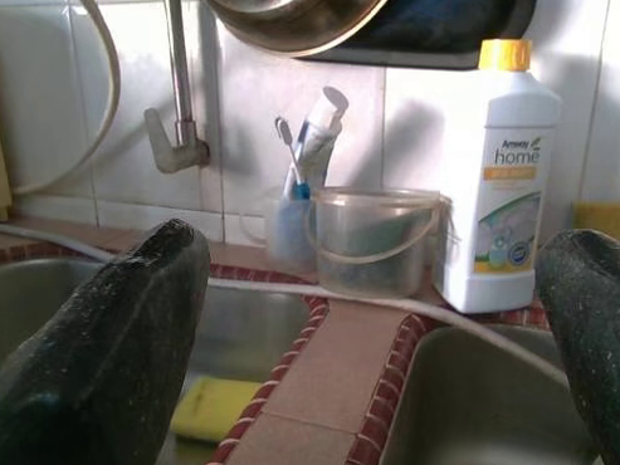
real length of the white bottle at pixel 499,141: 22.3 cm
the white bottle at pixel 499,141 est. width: 8.4 cm
